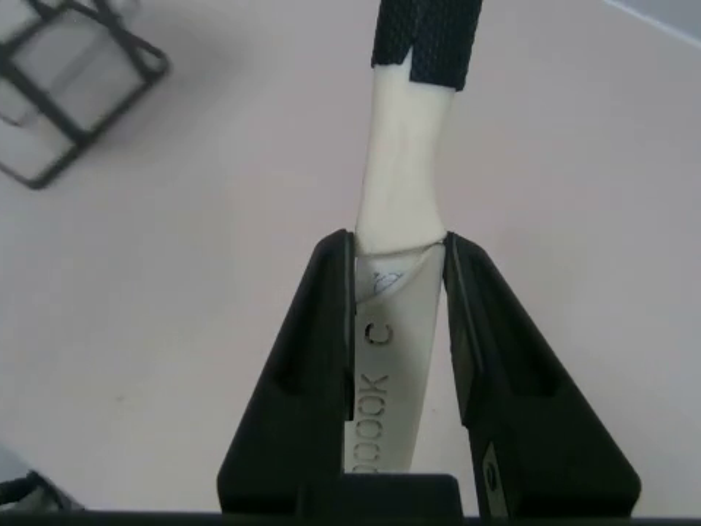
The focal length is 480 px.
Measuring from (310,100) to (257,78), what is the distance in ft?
0.19

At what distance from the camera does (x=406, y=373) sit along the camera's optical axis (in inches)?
4.79

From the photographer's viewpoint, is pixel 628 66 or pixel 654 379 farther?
pixel 628 66

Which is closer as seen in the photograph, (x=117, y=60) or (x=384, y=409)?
(x=384, y=409)

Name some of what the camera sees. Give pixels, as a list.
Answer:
- knife (409,161)

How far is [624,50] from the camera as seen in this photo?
0.47 meters

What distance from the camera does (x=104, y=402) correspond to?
331mm

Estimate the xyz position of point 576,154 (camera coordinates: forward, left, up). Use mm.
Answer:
(431, -208, 101)

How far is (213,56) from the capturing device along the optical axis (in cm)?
46.9

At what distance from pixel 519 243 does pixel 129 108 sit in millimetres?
366

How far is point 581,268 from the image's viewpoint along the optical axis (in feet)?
1.26

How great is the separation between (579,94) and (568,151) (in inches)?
2.72

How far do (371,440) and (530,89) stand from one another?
43.0 cm

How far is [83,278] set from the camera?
36.7 centimetres

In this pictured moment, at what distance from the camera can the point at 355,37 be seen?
0.49m

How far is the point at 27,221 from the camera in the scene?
0.39 meters

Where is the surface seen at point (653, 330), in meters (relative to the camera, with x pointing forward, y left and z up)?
(0.365, -0.237, -0.053)

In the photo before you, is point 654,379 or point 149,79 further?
point 149,79
